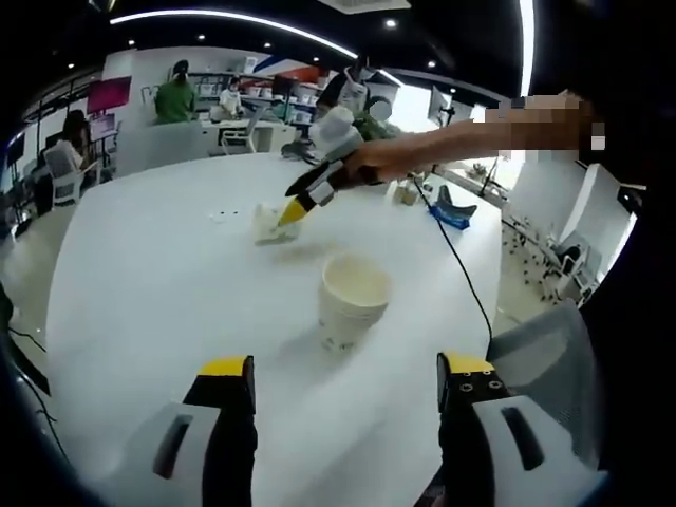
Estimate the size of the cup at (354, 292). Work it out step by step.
Real span ≈ 11.2 cm
Edge pixels: (344, 351), (361, 256)
Apparent span = √((361 - 344)² + (351 - 256)²) = 97 px
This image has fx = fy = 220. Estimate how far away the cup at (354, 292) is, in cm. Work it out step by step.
Depth = focal length · real span / apparent span = 220 · 11.2 / 97 = 25.4 cm
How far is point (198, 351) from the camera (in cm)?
21.1
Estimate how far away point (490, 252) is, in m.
0.678
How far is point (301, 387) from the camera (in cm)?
21.9
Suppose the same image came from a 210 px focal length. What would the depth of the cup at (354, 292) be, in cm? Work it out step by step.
Depth = focal length · real span / apparent span = 210 · 11.2 / 97 = 24.2 cm
